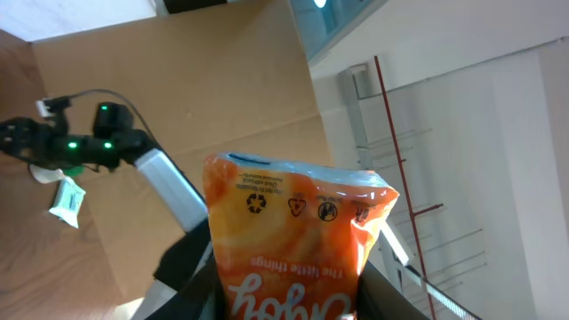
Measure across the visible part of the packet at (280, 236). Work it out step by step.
True size ≈ 4.4 cm
Endpoints: (212, 236), (377, 236)
Size in pixels = 377 - 212 = 165 px
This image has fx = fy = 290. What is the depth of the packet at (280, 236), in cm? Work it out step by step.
Depth = focal length * true size / size in pixels = 290 * 4.4 / 165 = 7.7 cm
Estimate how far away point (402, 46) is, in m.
1.812
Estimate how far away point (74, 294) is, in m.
0.635
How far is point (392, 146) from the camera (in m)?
2.106
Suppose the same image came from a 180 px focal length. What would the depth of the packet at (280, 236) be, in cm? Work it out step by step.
Depth = focal length * true size / size in pixels = 180 * 4.4 / 165 = 4.8 cm
